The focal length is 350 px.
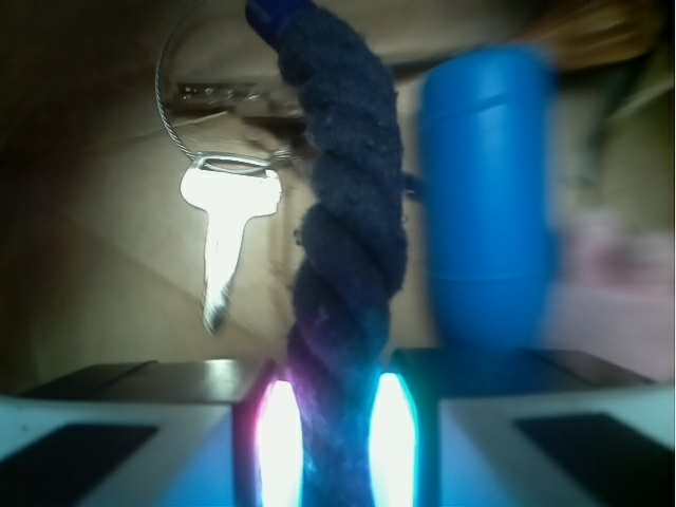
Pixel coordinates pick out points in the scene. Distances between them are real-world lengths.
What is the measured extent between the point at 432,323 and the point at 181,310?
0.081 m

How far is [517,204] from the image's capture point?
9.0 cm

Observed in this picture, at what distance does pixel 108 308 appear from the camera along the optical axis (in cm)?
11.5

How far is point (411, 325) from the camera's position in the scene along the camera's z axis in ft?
0.373

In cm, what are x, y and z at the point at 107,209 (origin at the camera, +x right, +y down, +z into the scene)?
(-7.3, -1.7, 11.5)

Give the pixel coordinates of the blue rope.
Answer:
[344,211]

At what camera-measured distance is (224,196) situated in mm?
116

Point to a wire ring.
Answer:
(162, 97)

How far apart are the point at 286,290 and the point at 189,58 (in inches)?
3.18

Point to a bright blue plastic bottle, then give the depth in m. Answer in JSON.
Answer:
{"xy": [487, 200], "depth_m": 0.092}

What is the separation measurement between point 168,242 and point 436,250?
0.086m

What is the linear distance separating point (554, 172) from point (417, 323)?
0.196 feet

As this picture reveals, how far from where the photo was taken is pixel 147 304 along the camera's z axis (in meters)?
0.115

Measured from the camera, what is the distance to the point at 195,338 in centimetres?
11.4

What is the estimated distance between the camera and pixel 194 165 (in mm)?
116

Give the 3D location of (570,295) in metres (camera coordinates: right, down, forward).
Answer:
(0.071, 0.010, 0.095)

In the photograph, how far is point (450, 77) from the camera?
0.097 meters
